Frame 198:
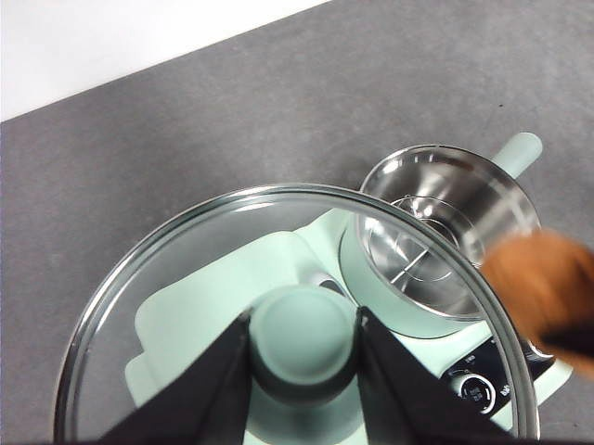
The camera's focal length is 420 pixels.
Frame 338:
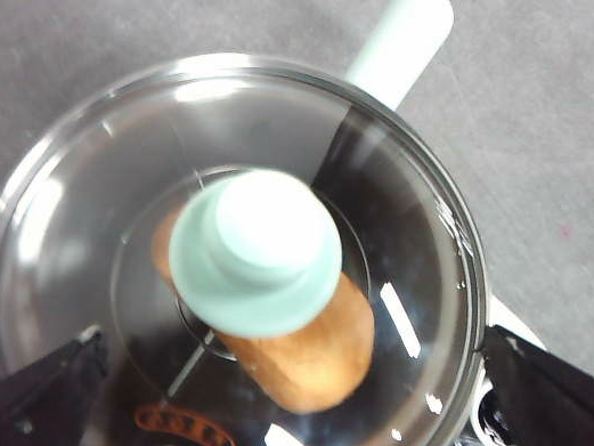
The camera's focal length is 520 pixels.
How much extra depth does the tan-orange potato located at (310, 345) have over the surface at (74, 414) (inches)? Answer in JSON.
{"estimate_in": 2.4}
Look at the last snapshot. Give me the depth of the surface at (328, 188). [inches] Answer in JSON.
{"estimate_in": 8.4}
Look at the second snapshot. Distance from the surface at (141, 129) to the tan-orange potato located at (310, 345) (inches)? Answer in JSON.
{"estimate_in": 3.8}
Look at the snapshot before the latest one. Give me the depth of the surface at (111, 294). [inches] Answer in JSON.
{"estimate_in": 5.9}
